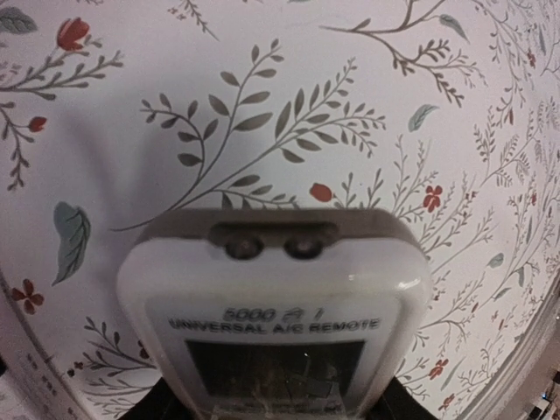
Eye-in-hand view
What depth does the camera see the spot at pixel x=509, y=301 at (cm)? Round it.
19 centimetres
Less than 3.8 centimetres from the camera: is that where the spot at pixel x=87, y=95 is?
No
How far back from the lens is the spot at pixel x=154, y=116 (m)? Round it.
0.08 metres
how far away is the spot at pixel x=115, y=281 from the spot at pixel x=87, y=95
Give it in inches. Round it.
2 inches
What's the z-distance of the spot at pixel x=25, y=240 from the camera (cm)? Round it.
7 centimetres
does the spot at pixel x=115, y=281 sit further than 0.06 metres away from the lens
Yes
